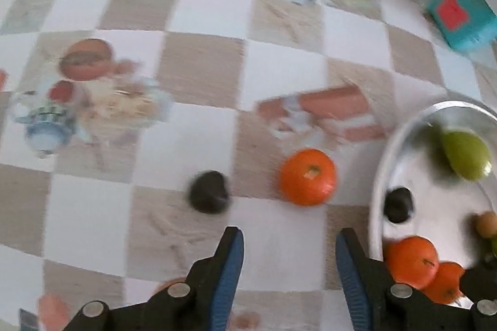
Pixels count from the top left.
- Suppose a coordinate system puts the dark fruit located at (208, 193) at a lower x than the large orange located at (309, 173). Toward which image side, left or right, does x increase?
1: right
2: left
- 1
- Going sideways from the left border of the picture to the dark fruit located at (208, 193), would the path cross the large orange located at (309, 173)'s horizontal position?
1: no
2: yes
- 1
